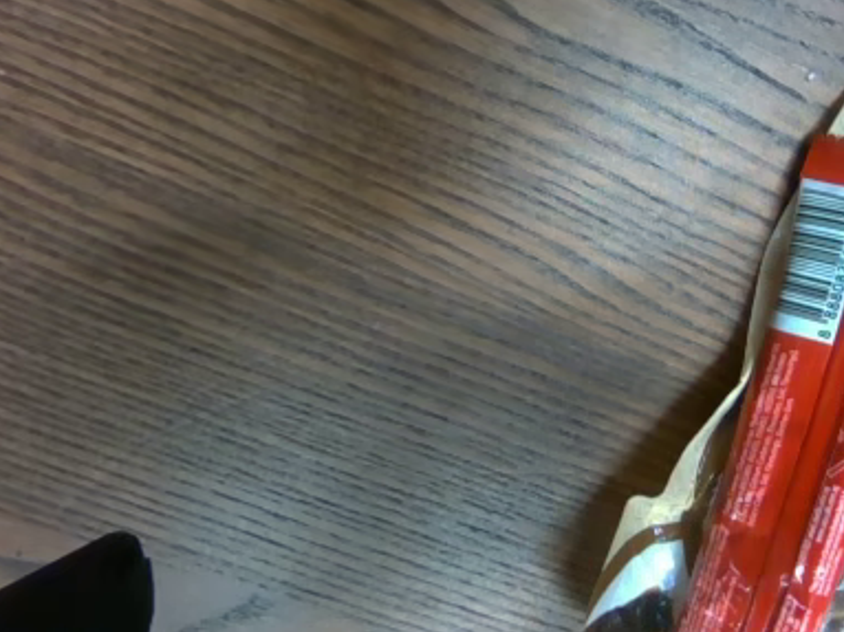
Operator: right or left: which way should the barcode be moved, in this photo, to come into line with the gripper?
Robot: left
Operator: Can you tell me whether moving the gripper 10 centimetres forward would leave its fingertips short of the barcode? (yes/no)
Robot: no
